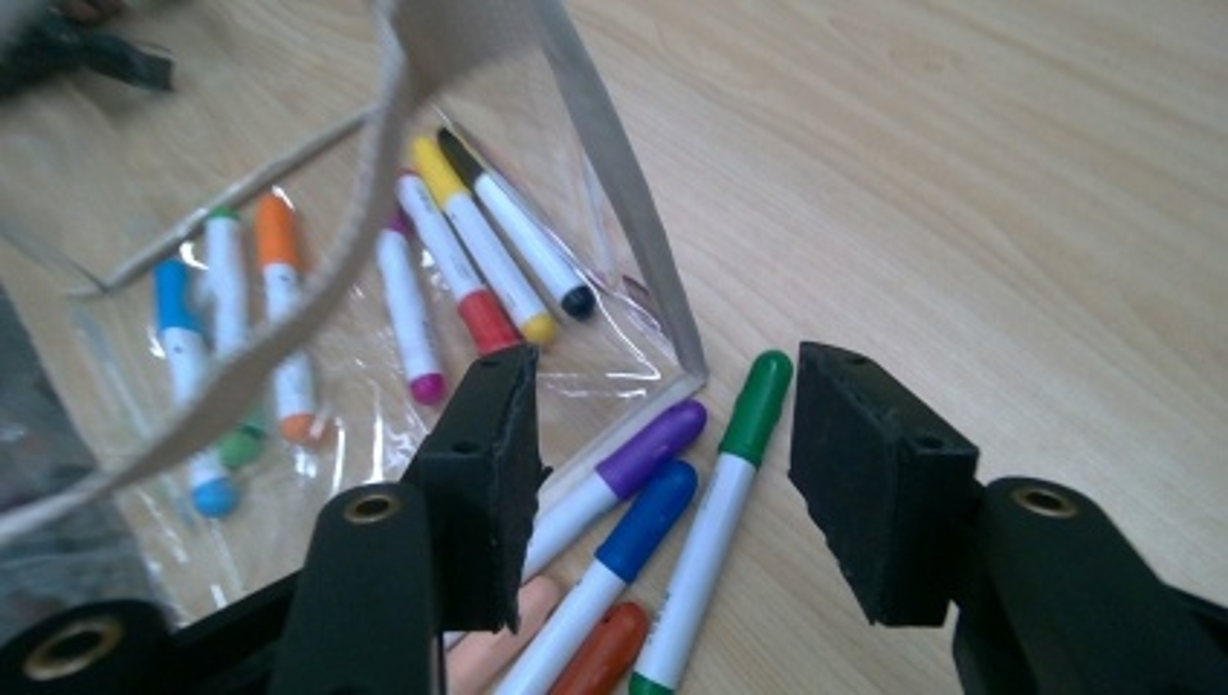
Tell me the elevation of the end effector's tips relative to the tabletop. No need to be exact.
About 139 millimetres
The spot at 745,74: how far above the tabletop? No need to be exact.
About 0 millimetres
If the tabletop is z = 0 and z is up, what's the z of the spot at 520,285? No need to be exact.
About 16 millimetres
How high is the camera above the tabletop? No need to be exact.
About 243 millimetres
